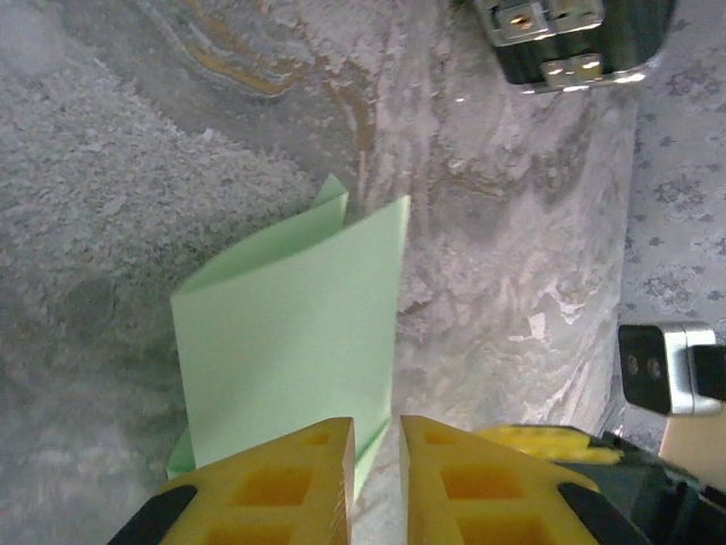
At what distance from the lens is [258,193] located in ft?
0.425

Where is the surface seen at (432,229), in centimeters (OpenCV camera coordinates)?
(2.9, -1.9, 19.9)

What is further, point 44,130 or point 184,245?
point 184,245

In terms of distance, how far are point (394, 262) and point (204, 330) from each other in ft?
0.257

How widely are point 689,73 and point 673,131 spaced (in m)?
0.058

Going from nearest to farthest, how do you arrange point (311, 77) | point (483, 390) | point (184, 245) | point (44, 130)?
point (44, 130)
point (184, 245)
point (311, 77)
point (483, 390)

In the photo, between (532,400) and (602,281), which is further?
(602,281)

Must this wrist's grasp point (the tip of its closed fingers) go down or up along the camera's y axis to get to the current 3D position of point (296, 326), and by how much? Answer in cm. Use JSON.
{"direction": "up", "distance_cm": 1.8}

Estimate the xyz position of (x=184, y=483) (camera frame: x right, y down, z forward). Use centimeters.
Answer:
(-2.7, 3.1, 6.4)

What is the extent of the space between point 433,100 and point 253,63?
0.088 meters

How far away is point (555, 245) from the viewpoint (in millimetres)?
315

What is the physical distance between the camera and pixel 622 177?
421mm

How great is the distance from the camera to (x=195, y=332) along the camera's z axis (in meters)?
0.119

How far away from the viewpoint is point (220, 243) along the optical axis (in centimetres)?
12.3

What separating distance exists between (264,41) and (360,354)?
109 millimetres

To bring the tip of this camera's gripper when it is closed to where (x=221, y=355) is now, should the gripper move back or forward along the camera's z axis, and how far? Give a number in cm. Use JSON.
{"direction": "forward", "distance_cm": 3.2}

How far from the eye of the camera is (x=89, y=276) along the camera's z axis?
10.0 centimetres

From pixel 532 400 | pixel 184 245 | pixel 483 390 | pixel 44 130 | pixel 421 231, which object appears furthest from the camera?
pixel 532 400

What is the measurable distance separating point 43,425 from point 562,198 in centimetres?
31.1

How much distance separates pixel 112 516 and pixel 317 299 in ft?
0.259

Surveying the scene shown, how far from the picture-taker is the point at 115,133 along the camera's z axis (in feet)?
0.326

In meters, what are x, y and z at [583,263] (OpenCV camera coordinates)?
(0.181, -0.008, 0.372)

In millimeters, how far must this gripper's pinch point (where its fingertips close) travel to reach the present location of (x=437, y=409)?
142

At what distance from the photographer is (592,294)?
0.407 meters

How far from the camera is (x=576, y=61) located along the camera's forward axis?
176mm

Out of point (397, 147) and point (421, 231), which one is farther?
point (421, 231)

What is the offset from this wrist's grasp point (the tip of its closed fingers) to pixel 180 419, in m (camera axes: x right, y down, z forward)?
(-0.053, 0.005, 0.029)
